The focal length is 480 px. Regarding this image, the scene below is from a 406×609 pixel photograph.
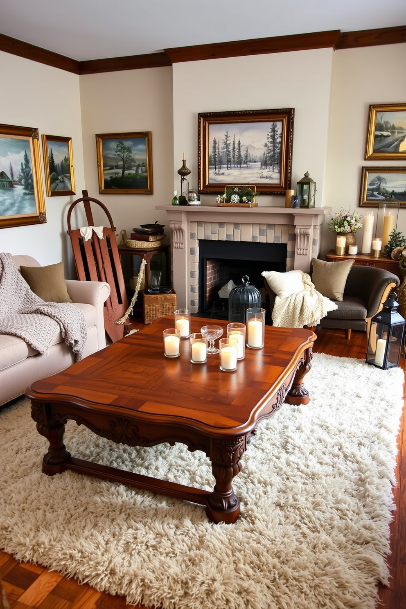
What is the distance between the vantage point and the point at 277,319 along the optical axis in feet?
13.4

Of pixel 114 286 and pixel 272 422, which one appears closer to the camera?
pixel 272 422

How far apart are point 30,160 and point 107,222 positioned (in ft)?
3.75

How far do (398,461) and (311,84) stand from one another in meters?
3.28

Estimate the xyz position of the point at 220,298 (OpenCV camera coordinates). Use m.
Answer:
(0.19, -0.06, 5.22)

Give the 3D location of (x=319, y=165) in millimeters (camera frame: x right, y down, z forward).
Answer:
(1062, -1267, 4348)

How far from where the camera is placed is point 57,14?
12.0 feet

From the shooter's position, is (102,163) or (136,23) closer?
(136,23)

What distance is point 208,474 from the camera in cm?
228

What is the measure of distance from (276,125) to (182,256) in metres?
1.54

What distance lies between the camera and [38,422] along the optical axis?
2.22 metres

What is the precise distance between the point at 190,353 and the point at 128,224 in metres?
3.14

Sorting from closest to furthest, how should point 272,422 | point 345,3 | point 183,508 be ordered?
1. point 183,508
2. point 272,422
3. point 345,3

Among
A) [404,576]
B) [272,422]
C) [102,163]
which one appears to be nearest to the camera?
[404,576]

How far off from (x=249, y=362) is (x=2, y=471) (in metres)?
1.32

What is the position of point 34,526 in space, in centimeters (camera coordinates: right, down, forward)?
(-68, 90, 193)

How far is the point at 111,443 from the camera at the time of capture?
2.56 m

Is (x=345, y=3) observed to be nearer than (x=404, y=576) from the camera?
No

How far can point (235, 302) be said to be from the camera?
370cm

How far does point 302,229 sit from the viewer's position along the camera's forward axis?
436cm

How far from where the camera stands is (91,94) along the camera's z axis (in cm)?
520

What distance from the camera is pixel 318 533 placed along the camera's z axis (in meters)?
1.89

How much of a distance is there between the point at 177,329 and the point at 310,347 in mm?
830
